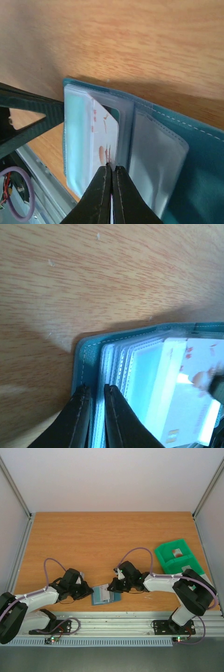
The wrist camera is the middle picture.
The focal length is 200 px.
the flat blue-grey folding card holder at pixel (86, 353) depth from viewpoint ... 88 mm
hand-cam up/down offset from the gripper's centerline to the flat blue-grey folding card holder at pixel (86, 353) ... up: 23 mm
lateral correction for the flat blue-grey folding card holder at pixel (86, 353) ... left: 5 mm
